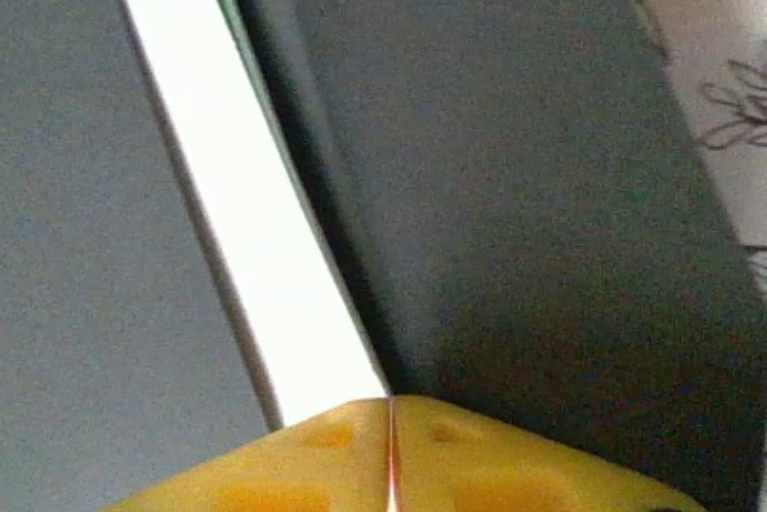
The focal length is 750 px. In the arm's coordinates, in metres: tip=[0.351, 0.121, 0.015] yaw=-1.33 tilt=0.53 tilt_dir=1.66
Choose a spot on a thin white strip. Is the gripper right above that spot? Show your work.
Thin white strip: pixel (314, 354)
Where the gripper would land: (405, 415)
Gap right in the picture ~ -0.013 m
Gap up in the picture ~ 0.006 m
Picture right, in the arm's axes = (cos(yaw), sin(yaw)) = (cos(-1.33), sin(-1.33)) = (0.238, -0.971)
Picture up, in the arm's axes = (-sin(yaw), cos(yaw)) = (0.971, 0.238)
Move = gap right * picture right + gap up * picture up = -0.013 * (0.238, -0.971) + 0.006 * (0.971, 0.238) = (0.003, 0.014) m
Target = tip + move = (0.351, 0.121) + (0.003, 0.014) = (0.354, 0.135) m
Length of the move = sqrt(0.003**2 + 0.014**2) = 0.014 m
Lined up (within 0.02 m)? 0.014 < 0.02, so yes
